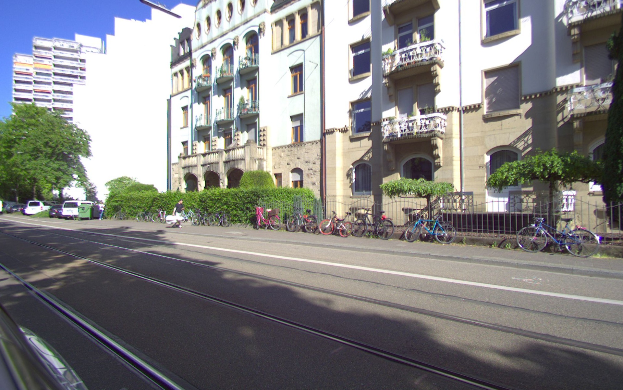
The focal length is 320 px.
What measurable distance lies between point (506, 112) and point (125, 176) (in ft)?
145

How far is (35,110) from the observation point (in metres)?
48.5

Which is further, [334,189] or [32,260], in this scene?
[334,189]

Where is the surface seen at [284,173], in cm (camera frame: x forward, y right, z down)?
(2331, -162, -142)

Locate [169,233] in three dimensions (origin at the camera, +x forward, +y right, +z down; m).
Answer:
(16.46, -6.98, 1.93)

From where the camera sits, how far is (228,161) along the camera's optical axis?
24214 mm

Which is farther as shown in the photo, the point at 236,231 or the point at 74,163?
the point at 74,163

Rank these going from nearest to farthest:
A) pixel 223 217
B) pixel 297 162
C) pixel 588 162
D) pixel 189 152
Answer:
pixel 588 162
pixel 223 217
pixel 297 162
pixel 189 152

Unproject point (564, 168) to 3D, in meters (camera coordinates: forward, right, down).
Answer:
(9.34, 7.44, -0.72)

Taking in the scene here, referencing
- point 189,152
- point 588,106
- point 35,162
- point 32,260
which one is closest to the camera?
point 32,260

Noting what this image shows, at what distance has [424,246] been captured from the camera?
1004 centimetres

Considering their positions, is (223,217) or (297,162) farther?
(297,162)

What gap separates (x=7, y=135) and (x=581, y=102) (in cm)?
5964

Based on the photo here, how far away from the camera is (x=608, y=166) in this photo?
9231 mm

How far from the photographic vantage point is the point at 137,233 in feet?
54.3

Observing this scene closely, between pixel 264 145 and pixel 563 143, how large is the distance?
17293mm

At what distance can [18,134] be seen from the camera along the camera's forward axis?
45.2 meters

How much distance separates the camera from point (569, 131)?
42.4ft

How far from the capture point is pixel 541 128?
13.8 m

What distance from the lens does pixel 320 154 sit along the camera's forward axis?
21222 mm

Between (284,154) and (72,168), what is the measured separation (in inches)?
1208

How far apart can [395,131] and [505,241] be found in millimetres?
9467

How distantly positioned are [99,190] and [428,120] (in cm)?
5494
